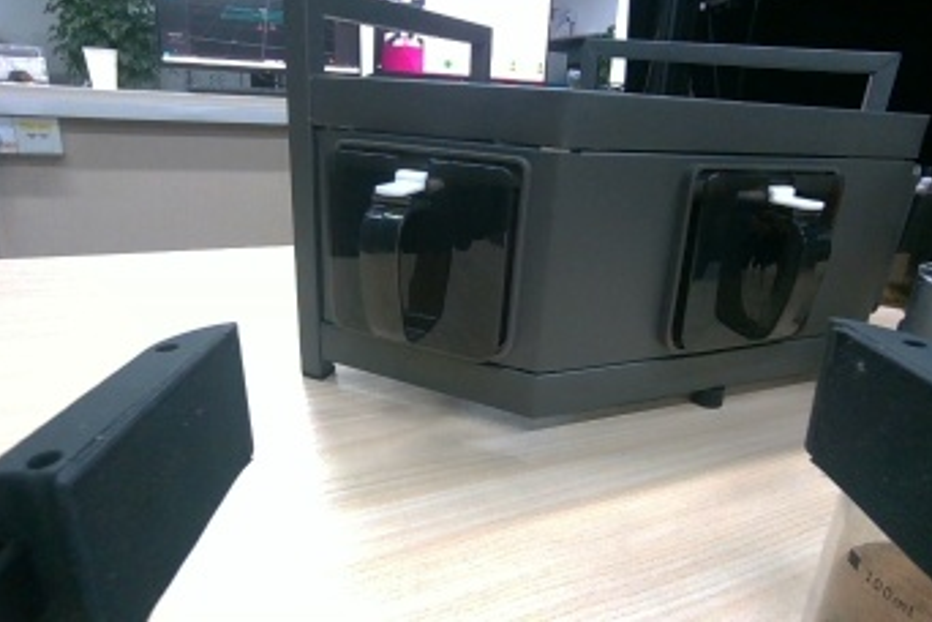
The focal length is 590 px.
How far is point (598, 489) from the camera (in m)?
0.21
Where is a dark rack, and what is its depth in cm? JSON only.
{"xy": [611, 241], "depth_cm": 22.8}
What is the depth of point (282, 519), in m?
0.19
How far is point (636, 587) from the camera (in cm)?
16.9
